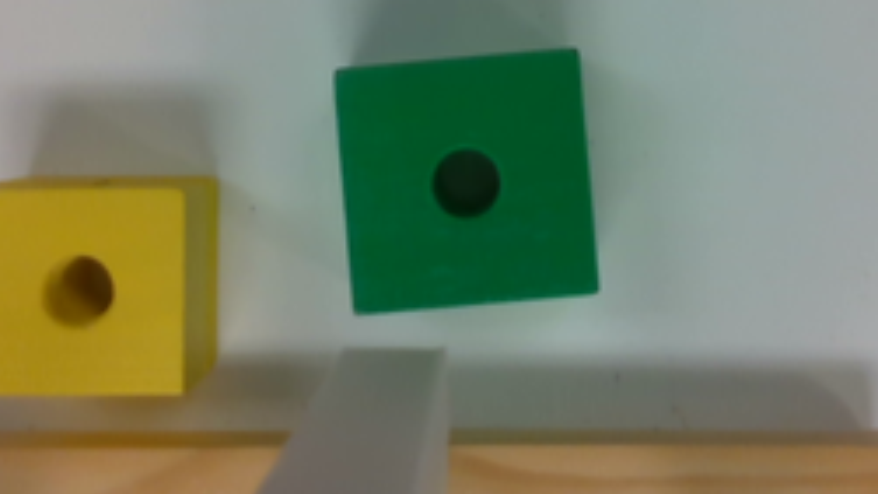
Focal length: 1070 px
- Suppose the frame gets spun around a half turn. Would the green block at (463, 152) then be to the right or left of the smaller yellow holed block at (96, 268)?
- left
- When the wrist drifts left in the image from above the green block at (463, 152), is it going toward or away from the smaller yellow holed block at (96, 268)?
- toward
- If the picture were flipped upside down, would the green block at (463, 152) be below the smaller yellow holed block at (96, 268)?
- yes
